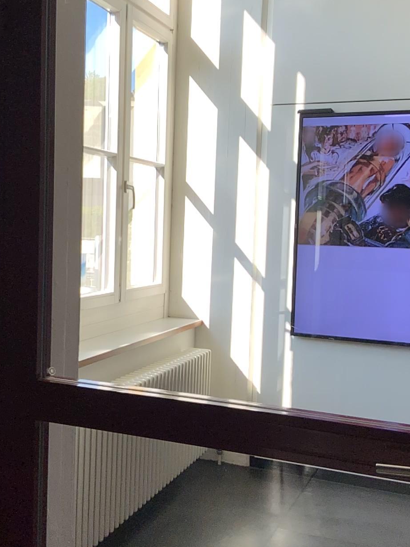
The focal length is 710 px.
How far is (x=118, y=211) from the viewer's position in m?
4.08

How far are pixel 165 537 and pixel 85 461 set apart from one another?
0.77m

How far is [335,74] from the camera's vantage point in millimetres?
3954

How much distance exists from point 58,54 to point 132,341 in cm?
200

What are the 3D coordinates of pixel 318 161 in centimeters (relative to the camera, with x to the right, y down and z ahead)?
(63, -63, 400)

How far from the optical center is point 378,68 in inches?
152

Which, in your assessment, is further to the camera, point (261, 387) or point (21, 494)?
point (261, 387)

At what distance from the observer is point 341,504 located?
3739mm

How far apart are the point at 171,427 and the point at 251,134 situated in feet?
9.52

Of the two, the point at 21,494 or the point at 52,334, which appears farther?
the point at 52,334

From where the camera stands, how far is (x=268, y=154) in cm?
411

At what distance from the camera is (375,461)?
128 centimetres

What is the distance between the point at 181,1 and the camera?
4186 mm

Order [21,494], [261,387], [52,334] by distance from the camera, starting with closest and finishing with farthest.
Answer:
[21,494] < [52,334] < [261,387]

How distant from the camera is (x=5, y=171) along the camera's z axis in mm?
1571

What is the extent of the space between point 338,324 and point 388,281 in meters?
0.37

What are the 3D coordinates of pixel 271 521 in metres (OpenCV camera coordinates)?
(0.32, 1.20, 3.48)

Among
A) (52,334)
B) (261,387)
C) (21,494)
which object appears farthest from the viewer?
(261,387)

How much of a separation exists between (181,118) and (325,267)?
4.07 feet

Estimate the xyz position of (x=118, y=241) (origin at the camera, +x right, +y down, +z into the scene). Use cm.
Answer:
(-49, -18, 399)

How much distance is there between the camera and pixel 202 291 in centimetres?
431

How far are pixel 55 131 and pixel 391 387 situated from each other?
2628 millimetres
